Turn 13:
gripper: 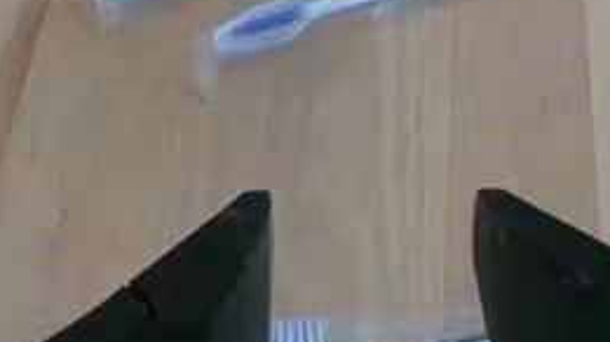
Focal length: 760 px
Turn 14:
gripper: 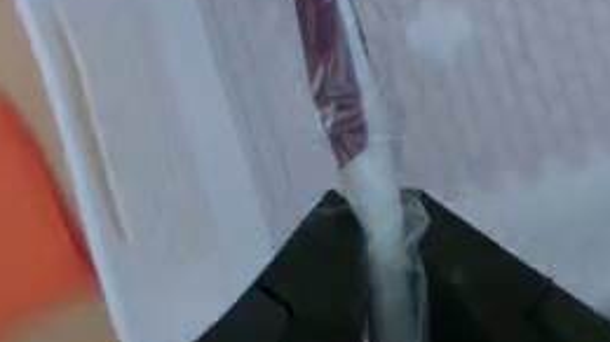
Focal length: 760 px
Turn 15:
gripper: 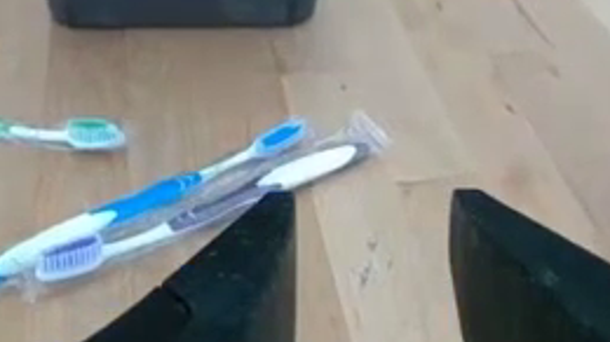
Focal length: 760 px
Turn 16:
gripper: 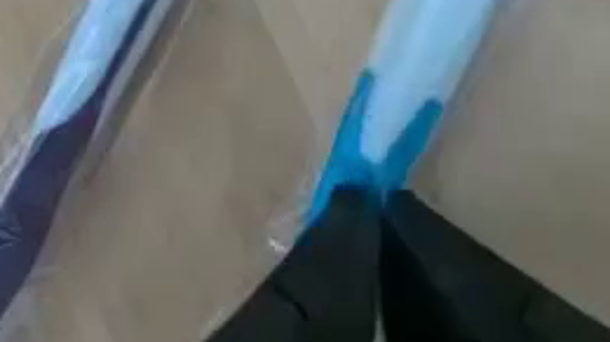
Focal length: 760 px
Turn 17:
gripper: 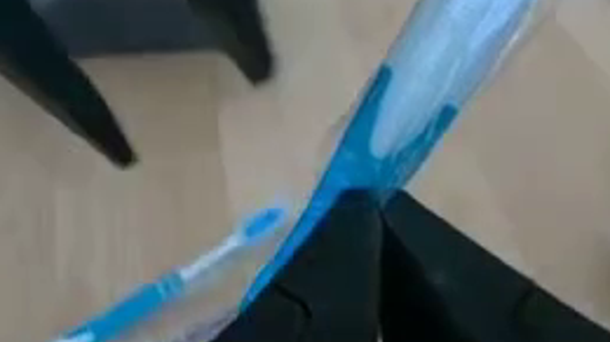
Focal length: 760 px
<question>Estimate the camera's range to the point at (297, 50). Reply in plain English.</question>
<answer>I'd say 485 mm.</answer>
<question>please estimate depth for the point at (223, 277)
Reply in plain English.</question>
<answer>Looks like 383 mm.</answer>
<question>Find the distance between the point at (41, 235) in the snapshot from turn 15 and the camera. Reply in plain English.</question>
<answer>Around 364 mm.</answer>
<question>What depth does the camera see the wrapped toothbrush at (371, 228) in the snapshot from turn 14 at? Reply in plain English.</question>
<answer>About 93 mm.</answer>
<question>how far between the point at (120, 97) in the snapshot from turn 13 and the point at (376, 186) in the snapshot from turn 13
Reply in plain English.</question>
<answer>Close to 87 mm.</answer>
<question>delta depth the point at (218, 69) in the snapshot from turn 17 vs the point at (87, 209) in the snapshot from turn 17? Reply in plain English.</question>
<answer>Just about 66 mm.</answer>
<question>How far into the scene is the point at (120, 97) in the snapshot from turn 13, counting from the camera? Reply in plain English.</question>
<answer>Depth: 243 mm.</answer>
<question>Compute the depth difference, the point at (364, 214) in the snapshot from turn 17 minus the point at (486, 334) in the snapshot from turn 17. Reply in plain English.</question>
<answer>I'd say 28 mm.</answer>
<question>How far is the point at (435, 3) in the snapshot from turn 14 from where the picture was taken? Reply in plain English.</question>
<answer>That's 241 mm.</answer>
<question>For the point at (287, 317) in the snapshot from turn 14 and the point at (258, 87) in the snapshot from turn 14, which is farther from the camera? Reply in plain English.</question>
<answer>the point at (258, 87) in the snapshot from turn 14</answer>
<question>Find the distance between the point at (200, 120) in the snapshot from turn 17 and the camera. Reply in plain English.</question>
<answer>Maybe 448 mm.</answer>
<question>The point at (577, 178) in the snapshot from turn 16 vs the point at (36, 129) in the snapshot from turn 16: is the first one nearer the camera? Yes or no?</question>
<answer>Yes</answer>
